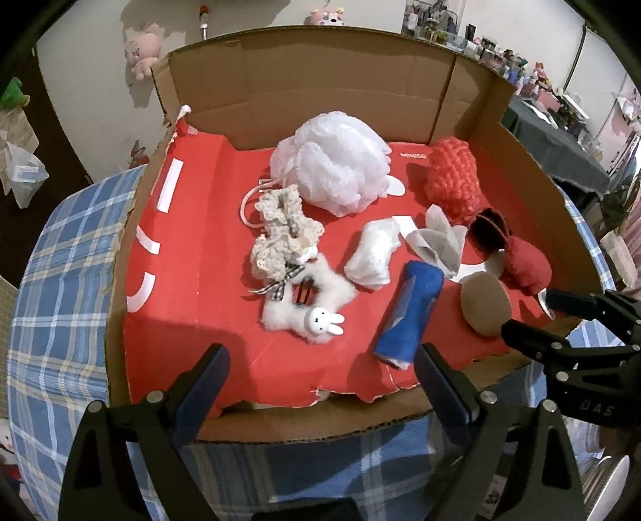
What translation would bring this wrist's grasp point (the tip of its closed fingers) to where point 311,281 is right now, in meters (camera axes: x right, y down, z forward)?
(-0.006, -0.032, 0.027)

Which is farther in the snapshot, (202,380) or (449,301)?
(449,301)

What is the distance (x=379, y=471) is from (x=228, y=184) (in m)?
0.255

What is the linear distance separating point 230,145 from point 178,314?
187mm

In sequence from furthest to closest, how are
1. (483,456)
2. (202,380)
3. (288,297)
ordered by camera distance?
(288,297) → (202,380) → (483,456)

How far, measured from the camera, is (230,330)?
0.150m

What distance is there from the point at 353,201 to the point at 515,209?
0.200 metres

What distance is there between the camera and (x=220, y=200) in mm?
187

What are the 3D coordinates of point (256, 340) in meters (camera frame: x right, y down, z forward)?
(-0.041, 0.040, 0.149)

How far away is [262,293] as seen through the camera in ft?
0.494

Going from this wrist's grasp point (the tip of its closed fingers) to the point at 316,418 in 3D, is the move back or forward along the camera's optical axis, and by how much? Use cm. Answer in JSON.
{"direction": "back", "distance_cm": 2.0}

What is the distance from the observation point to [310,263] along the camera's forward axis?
16.1 cm

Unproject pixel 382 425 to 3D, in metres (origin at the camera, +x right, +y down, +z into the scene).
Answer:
(0.029, 0.069, 0.098)

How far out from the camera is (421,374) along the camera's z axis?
97 mm

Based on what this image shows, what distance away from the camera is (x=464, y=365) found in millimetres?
139

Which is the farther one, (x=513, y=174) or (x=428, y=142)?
(x=428, y=142)

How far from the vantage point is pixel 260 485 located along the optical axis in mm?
107

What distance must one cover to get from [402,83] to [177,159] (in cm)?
23.2

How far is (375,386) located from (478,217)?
17.2 cm

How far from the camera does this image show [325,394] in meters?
0.127

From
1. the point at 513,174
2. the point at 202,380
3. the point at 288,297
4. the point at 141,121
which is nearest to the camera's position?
the point at 202,380

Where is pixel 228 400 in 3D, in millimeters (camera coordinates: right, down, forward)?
(-53, 71, 123)

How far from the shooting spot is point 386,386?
129 millimetres

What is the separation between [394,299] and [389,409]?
0.079m

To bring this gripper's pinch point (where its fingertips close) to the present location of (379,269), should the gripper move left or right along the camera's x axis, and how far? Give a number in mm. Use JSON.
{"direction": "right", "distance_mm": 37}

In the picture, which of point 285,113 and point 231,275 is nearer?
point 231,275

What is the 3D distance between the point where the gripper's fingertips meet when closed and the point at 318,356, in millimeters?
21
